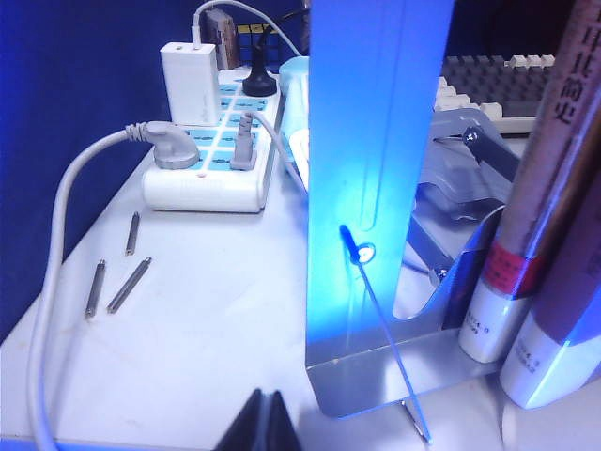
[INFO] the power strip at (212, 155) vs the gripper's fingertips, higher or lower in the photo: Higher
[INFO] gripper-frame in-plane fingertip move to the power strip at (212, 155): Left: 8 centimeters; down: 5 centimeters
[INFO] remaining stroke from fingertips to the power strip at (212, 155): 30 centimeters
